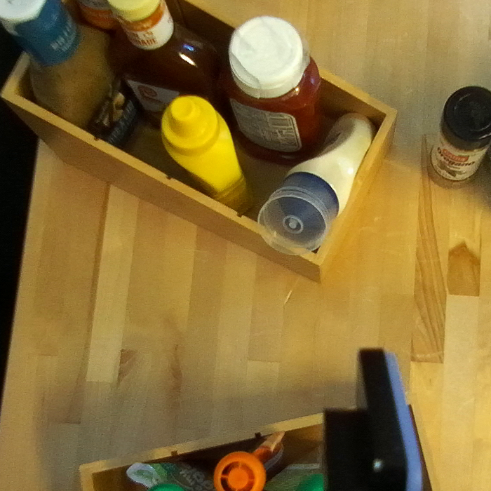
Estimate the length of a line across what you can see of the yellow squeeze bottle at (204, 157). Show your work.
True size ≈ 4.0 cm
Opposite edges: (189, 171), (231, 136)
Size in pixels = √((231 - 189)² + (171 - 136)²) = 55 px
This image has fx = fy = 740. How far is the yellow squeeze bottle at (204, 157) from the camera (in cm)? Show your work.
Distance from the camera = focal length · true size / size in pixels = 740 · 4.0 / 55 = 53.8 cm
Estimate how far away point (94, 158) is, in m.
0.607
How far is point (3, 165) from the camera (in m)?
0.881
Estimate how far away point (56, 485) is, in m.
0.634
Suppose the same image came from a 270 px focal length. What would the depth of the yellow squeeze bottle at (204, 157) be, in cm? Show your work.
Distance from the camera = focal length · true size / size in pixels = 270 · 4.0 / 55 = 19.6 cm
